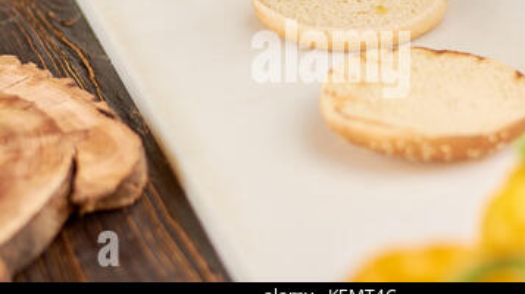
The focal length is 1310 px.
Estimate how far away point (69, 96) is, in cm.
67.5
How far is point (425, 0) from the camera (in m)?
0.775
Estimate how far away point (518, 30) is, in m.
0.769
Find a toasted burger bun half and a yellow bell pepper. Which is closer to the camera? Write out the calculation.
Toasted burger bun half: pixel (434, 108), depth ≈ 66.0 cm
Yellow bell pepper: pixel (416, 265), depth ≈ 52.3 cm
Comparison: 52.3 < 66.0
Closer: yellow bell pepper
